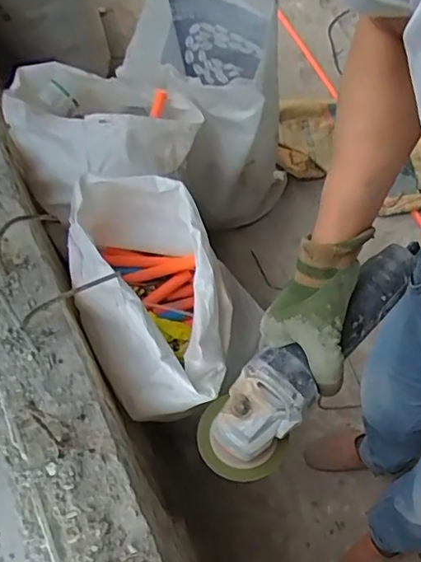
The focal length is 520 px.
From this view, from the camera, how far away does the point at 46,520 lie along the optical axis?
2.349 ft

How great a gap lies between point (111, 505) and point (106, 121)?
0.663 meters

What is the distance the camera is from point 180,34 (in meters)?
1.350

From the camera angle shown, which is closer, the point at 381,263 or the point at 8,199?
the point at 381,263

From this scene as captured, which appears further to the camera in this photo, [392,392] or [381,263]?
[392,392]

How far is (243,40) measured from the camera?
1320mm

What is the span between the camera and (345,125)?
437 millimetres

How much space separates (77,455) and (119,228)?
40.3 cm

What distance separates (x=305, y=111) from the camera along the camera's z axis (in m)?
1.820

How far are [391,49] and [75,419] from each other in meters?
0.630

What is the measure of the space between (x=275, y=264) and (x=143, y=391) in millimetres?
763

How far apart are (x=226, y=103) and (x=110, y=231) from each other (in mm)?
383

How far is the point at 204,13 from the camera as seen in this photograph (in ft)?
4.307

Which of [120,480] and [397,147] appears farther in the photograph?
[120,480]

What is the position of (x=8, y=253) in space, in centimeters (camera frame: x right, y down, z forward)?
(-32.1, -3.4, 95.7)

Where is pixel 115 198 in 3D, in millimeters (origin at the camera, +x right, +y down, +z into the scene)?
(-146, -126, 940)

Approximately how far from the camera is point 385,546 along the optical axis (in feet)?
3.335

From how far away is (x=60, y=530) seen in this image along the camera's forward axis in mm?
706

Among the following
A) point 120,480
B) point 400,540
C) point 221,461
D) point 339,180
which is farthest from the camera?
point 400,540

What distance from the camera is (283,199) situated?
1.661 m

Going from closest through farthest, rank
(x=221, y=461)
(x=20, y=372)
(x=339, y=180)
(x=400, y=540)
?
(x=339, y=180)
(x=221, y=461)
(x=20, y=372)
(x=400, y=540)

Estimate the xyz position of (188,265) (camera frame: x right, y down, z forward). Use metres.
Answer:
(-0.032, -0.020, 0.951)

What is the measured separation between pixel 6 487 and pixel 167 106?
802 millimetres
